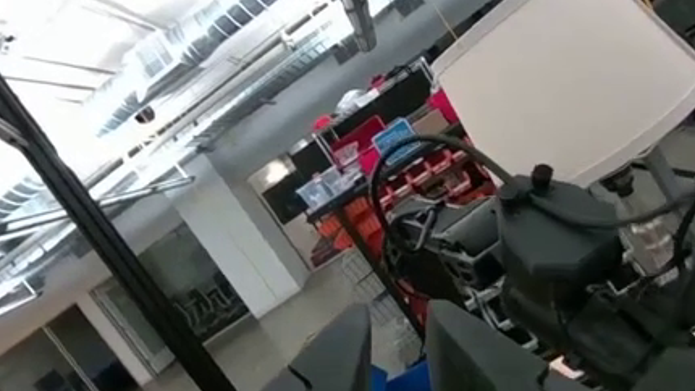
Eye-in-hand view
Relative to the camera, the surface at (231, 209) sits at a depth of 5749 mm.
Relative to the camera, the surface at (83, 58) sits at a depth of 4003 mm.
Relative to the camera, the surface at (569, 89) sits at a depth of 566 mm.
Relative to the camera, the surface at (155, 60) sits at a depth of 4279 mm.
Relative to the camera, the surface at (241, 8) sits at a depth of 4267 mm.
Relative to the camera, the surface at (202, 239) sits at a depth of 5749 mm.
